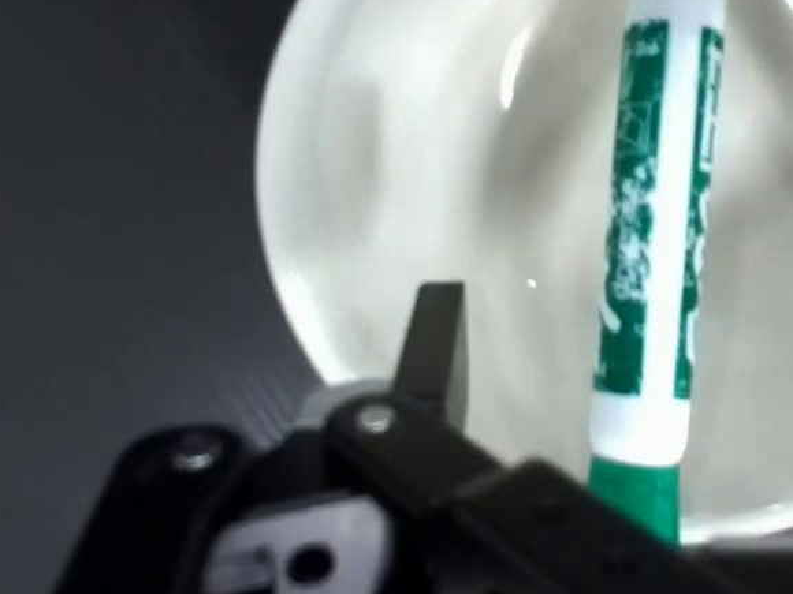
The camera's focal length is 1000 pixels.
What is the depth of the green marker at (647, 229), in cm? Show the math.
Real size ≈ 1.6 cm
Endpoints: (609, 226), (705, 235)
Size in the image = √((705 − 609)² + (235 − 226)²) = 96 px
Distance from the camera = focal length × real size / size in the image = 1000 × 1.6 / 96 = 16.7 cm
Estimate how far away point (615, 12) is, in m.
0.189
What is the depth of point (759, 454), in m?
0.189
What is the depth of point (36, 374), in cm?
23.4
